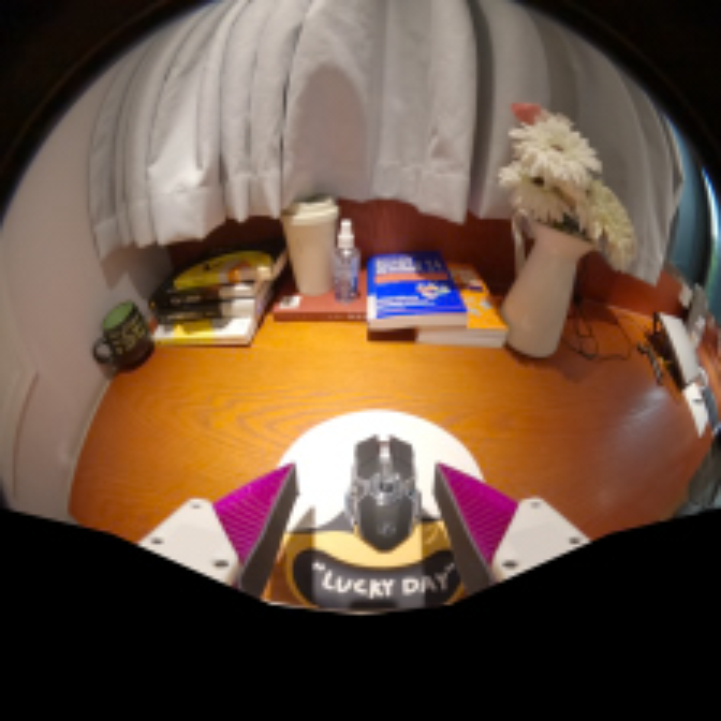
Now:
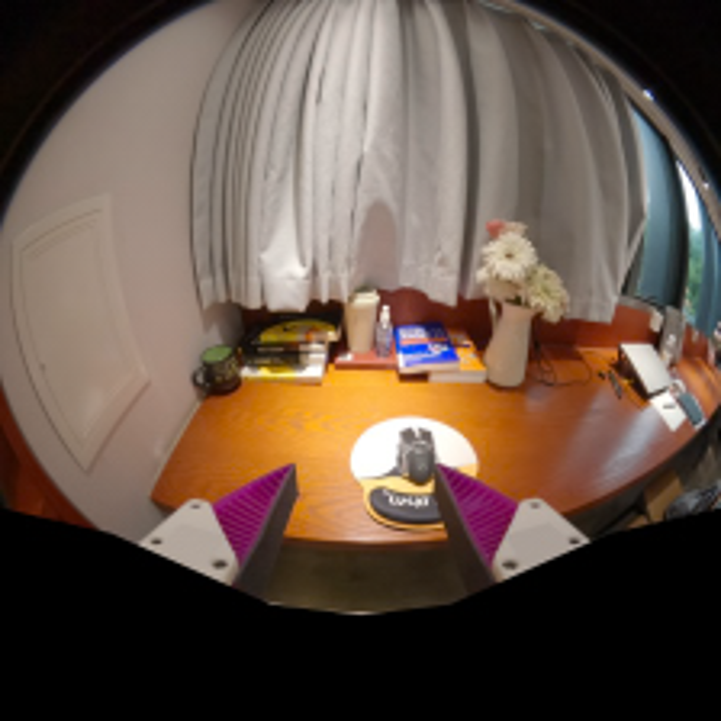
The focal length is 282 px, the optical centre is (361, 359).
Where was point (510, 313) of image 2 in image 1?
[552, 244]
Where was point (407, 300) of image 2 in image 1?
[385, 218]
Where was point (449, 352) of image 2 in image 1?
[450, 297]
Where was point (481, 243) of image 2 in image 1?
[505, 132]
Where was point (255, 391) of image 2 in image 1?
[168, 360]
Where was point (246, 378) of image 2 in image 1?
[159, 342]
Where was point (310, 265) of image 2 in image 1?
[210, 165]
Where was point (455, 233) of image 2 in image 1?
[461, 109]
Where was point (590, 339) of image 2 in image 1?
[625, 301]
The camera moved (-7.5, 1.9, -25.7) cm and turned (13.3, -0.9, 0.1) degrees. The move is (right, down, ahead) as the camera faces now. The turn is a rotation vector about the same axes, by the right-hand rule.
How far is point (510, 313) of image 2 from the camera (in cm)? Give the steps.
Match in image 1: (552, 244)
Lens distortion: too large to triangulate
Depth ≈ 58.3 cm
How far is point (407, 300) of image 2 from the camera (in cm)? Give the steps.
Match in image 1: (385, 218)
Lens distortion: too large to triangulate
Depth ≈ 80.1 cm
